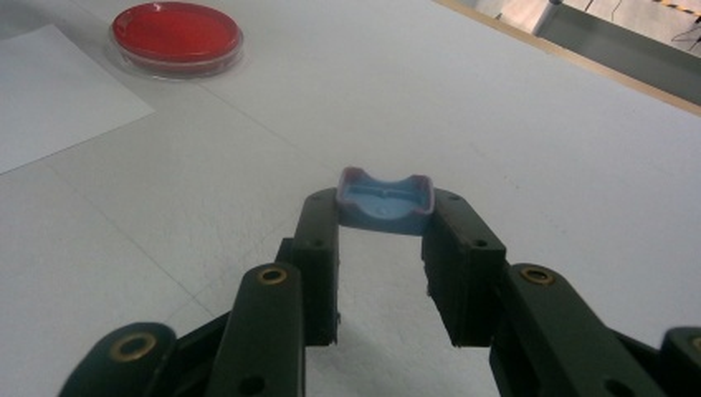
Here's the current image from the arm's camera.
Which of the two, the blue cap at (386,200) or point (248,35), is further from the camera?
point (248,35)
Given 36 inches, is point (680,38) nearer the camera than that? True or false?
false
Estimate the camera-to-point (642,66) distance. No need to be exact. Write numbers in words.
fifty inches
